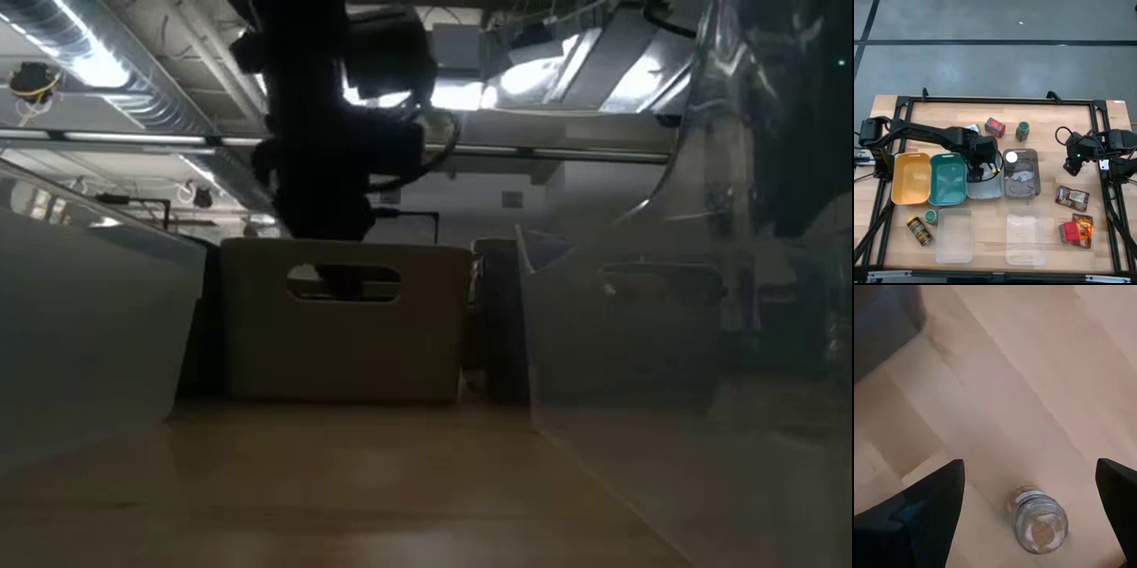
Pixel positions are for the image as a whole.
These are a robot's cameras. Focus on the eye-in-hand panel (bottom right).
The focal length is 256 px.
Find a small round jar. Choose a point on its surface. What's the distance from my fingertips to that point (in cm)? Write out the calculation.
Where the fingertips would meet: pixel (1032, 468), depth ≈ 10.9 cm
Small round jar: pixel (1037, 519), depth ≈ 17.9 cm
Ahead = object depth - fingertip depth = 17.9 - 10.9 = 7.0 cm
Right of the fingertips ≈ 1.0 cm
Down from the fingertips ≈ 4.8 cm
Total distance = √(ahead² + right² + down²) = √(7.0² + 1.0² + 4.8²) = 8.5 cm
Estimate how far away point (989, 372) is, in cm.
23.8
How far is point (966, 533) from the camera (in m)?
0.230
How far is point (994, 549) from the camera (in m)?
0.231
